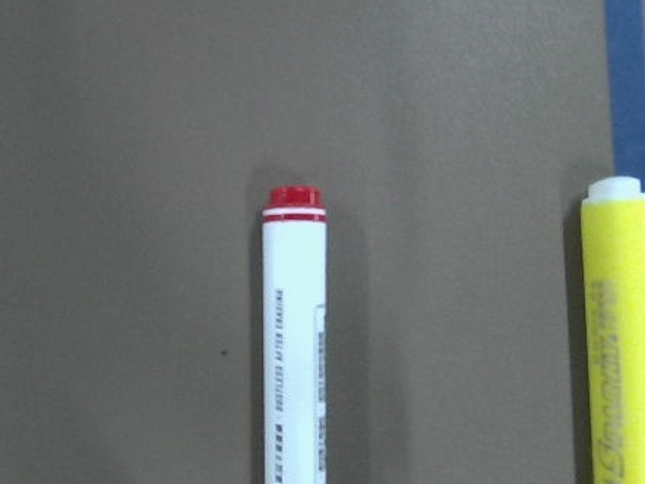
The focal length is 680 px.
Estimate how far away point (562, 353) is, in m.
0.177
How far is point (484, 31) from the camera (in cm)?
17.7
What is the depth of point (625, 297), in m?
0.163
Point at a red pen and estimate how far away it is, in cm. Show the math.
Location: (296, 418)
Opposite edges: (263, 411), (325, 411)
Apparent span = 325 − 263 = 62 px
Real span ≈ 1.5 cm
Depth = focal length × real span / apparent span = 680 × 1.5 / 62 = 16.5 cm
